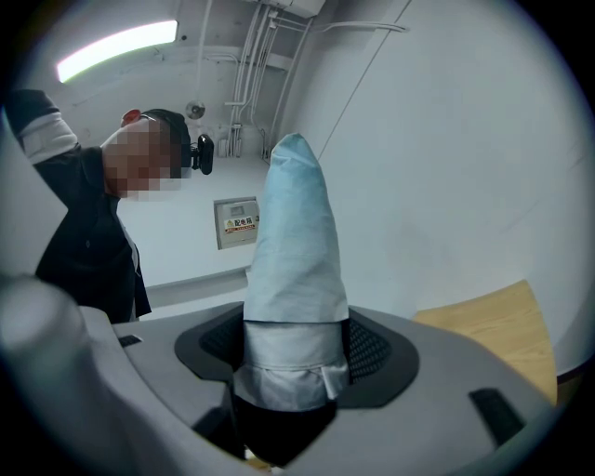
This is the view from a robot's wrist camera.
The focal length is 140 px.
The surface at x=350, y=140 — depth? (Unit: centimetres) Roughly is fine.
The camera is 86 cm from the surface at x=350, y=140.
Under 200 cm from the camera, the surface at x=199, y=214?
Yes
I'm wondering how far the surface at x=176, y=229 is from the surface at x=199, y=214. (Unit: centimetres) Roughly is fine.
~26 cm
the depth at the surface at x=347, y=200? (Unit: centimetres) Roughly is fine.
The camera is 102 cm from the surface at x=347, y=200.
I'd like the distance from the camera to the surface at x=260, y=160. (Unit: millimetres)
Its depth is about 1828 mm.
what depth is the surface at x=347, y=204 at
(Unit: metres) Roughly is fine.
Close to 1.03 m.
